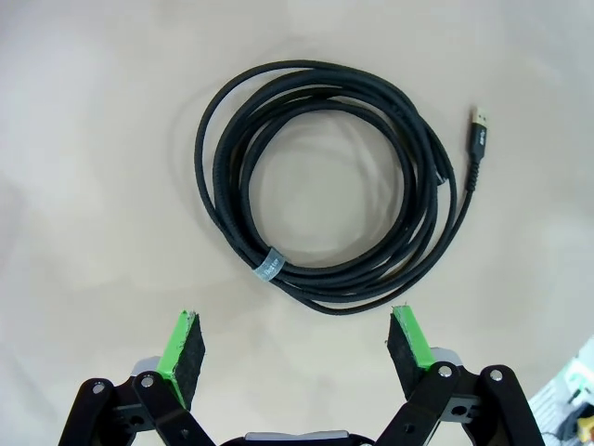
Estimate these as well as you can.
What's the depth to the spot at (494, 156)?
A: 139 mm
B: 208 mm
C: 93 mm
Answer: B
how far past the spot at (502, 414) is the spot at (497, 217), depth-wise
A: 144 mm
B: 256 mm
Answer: A
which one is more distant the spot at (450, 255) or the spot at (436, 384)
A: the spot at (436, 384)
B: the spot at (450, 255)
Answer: B
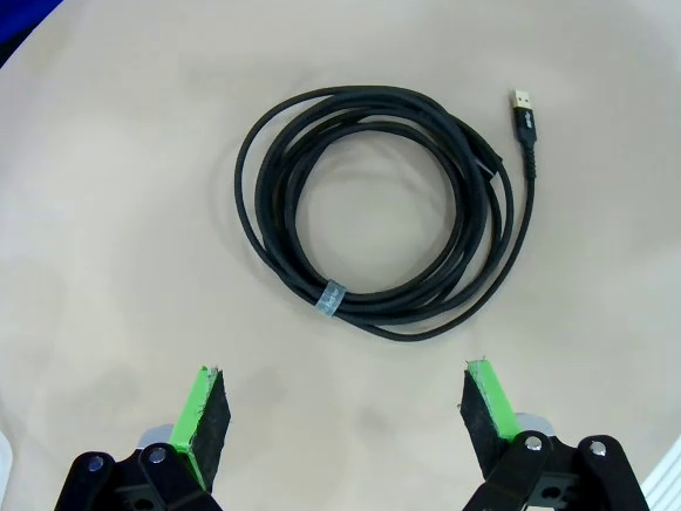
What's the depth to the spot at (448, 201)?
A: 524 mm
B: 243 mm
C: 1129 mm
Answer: B
